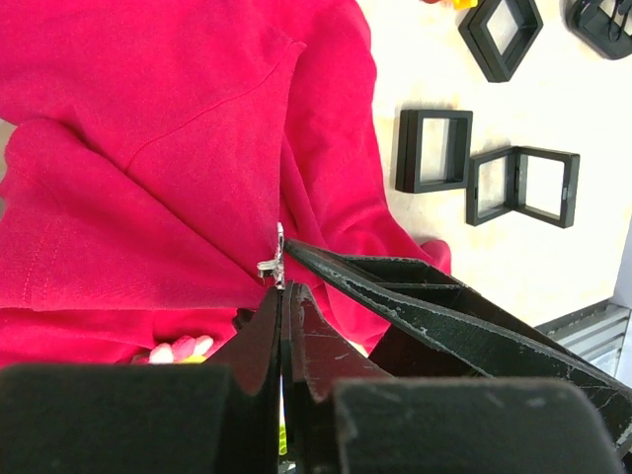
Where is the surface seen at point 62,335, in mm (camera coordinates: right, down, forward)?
(-141, 55, 227)

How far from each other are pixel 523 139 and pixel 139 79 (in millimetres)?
406

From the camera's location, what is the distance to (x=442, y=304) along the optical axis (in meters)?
0.184

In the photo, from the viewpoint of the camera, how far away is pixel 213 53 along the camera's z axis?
0.223 metres

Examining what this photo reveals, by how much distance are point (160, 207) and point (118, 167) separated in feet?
0.104

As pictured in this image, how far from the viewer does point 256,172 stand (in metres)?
0.225

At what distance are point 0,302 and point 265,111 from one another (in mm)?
156

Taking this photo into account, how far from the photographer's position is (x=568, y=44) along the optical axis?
47.4 centimetres

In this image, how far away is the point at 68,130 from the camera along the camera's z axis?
0.663ft

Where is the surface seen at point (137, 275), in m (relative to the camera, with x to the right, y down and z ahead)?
(-0.079, 0.017, 0.183)

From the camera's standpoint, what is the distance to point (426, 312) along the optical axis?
15.0 centimetres

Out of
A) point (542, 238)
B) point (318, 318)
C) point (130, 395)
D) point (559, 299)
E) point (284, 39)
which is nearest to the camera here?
point (130, 395)

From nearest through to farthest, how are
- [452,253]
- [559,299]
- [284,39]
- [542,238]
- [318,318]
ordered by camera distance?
1. [318,318]
2. [284,39]
3. [452,253]
4. [542,238]
5. [559,299]

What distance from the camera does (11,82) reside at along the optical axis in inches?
7.72

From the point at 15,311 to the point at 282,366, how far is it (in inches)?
7.95

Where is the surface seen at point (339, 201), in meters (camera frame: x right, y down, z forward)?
(0.016, -0.025, 0.311)

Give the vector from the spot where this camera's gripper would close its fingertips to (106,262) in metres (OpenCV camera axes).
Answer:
(-0.082, -0.008, 0.031)

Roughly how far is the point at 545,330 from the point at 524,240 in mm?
166

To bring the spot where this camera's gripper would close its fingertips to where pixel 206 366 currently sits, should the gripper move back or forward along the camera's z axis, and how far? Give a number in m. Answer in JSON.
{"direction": "back", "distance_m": 0.115}

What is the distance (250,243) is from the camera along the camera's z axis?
213mm

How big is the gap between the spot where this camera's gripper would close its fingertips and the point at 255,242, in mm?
70

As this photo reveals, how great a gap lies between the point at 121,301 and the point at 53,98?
0.107 metres

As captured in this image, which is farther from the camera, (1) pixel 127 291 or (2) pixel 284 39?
(2) pixel 284 39

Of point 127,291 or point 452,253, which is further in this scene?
point 452,253

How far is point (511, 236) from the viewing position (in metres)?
0.502

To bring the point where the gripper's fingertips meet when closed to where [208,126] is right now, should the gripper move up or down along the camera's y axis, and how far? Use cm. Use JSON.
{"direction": "up", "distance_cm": 7.6}

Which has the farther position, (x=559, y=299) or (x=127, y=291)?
(x=559, y=299)
